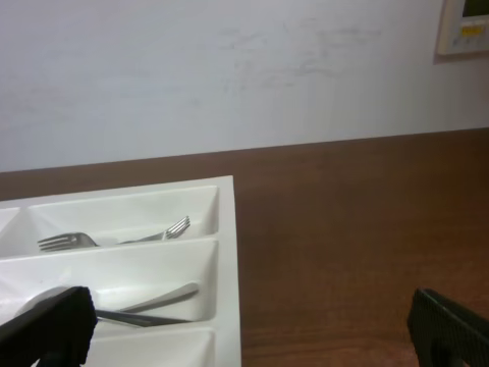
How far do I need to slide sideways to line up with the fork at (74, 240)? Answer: left by 0.203 m
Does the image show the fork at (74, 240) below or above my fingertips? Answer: above
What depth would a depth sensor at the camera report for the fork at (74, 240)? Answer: 0.383 m
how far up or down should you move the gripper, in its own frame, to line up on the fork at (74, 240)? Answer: down by 0.149 m
